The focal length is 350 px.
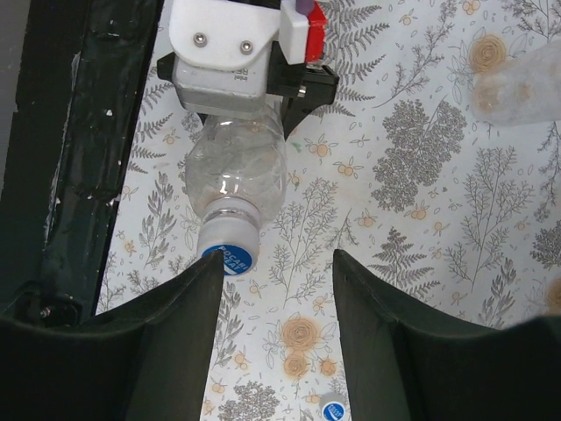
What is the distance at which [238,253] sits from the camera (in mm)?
163

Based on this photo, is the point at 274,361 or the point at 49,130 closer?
the point at 49,130

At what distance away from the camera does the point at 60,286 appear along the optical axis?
392 millimetres

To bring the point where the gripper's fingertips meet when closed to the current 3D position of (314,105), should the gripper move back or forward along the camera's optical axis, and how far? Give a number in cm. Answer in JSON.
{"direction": "forward", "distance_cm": 9.1}

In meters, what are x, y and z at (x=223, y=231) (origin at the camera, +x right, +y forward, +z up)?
(-0.027, 0.160, -0.008)

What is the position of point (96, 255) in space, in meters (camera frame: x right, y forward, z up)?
(-0.208, 0.387, -0.047)

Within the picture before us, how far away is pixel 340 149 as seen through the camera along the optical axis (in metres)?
0.37

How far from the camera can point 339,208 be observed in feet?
1.25

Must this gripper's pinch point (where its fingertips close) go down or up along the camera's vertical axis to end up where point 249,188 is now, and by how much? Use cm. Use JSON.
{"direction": "up", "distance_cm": 3.3}

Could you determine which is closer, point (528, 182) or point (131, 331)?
point (131, 331)

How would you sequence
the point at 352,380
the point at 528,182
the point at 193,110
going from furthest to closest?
the point at 528,182
the point at 193,110
the point at 352,380

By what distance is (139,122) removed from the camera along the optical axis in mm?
361

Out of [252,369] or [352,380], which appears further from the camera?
[252,369]

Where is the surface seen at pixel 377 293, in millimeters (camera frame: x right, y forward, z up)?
(27, 95, -22)

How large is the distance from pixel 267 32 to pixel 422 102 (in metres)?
0.27

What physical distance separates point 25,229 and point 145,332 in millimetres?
402

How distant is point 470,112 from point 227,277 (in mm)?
321

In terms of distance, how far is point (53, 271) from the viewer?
1.274 ft

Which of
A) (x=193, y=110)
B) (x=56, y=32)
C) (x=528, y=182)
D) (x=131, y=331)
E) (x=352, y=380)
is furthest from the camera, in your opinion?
(x=528, y=182)

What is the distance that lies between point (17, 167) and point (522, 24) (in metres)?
0.55

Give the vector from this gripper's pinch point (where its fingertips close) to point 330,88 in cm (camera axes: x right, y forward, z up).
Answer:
(3.1, 6.0, 9.6)

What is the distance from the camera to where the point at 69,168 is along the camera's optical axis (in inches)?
14.56

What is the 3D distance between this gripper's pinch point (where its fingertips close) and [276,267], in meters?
0.24

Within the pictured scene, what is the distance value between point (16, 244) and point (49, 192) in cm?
7.2

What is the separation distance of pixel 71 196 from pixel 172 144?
0.416 ft

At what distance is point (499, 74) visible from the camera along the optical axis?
1.058ft

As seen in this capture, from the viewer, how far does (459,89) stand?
14.26 inches
